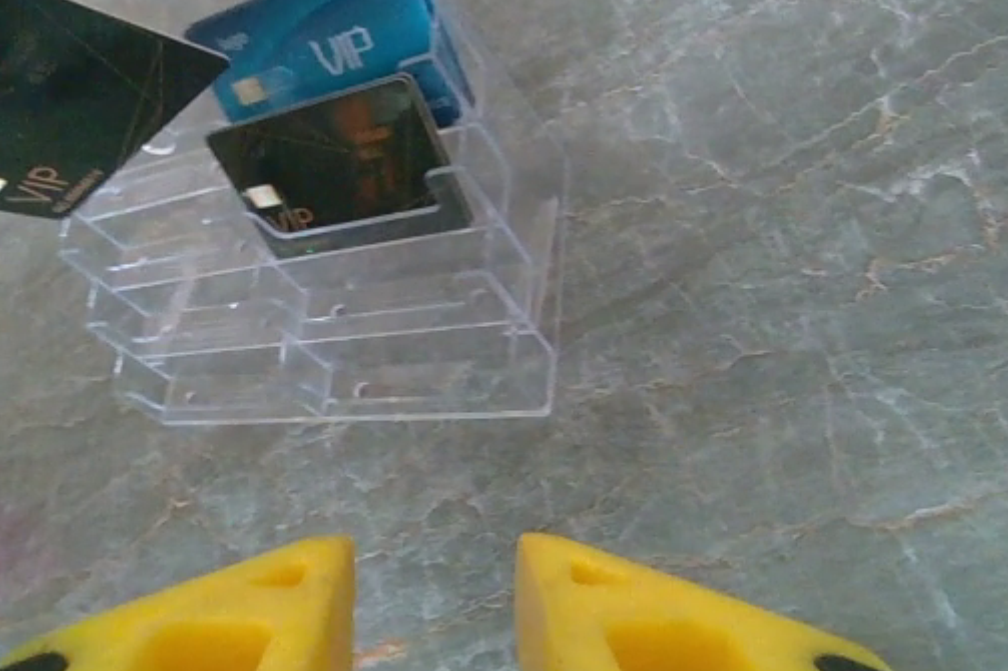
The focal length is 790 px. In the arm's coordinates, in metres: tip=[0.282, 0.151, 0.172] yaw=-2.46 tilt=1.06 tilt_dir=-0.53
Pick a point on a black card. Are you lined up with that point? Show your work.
Black card: pixel (347, 175)
Spot straight below the gripper: (749, 645)
Error right in the picture ~ -0.084 m
Error up in the picture ~ 0.141 m
Picture right, in the arm's axes = (cos(yaw), sin(yaw)) = (cos(-2.46), sin(-2.46)) = (-0.777, -0.630)
Picture up, in the arm's axes = (-sin(yaw), cos(yaw)) = (0.630, -0.777)
Move = error right * picture right + error up * picture up = -0.084 * (-0.777, -0.630) + 0.141 * (0.630, -0.777) = (0.154, -0.057) m
Target = tip + move = (0.282, 0.151) + (0.154, -0.057) = (0.436, 0.094) m
Distance to move = sqrt(0.154**2 + (-0.057)**2) = 0.164 m
Lined up (within 0.02 m)? 0.164 >= 0.02, so no
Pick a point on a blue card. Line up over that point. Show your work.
Blue card: pixel (325, 47)
Spot straight below the gripper: (749, 645)
Error right in the picture ~ -0.073 m
Error up in the picture ~ 0.170 m
Picture right, in the arm's axes = (cos(yaw), sin(yaw)) = (cos(-2.46), sin(-2.46)) = (-0.777, -0.630)
Picture up, in the arm's axes = (-sin(yaw), cos(yaw)) = (0.630, -0.777)
Move = error right * picture right + error up * picture up = -0.073 * (-0.777, -0.630) + 0.170 * (0.630, -0.777) = (0.164, -0.086) m
Target = tip + move = (0.282, 0.151) + (0.164, -0.086) = (0.446, 0.065) m
Distance to move = sqrt(0.164**2 + (-0.086)**2) = 0.185 m
Already lined up (within 0.02 m)? 0.185 >= 0.02, so no
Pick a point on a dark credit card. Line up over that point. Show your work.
Dark credit card: pixel (55, 95)
Spot straight below the gripper: (749, 645)
Error right in the picture ~ -0.089 m
Error up in the picture ~ 0.106 m
Picture right, in the arm's axes = (cos(yaw), sin(yaw)) = (cos(-2.46), sin(-2.46)) = (-0.777, -0.630)
Picture up, in the arm's axes = (-sin(yaw), cos(yaw)) = (0.630, -0.777)
Move = error right * picture right + error up * picture up = -0.089 * (-0.777, -0.630) + 0.106 * (0.630, -0.777) = (0.136, -0.026) m
Target = tip + move = (0.282, 0.151) + (0.136, -0.026) = (0.418, 0.125) m
Distance to move = sqrt(0.136**2 + (-0.026)**2) = 0.138 m
Already lined up (within 0.02 m)? 0.138 >= 0.02, so no
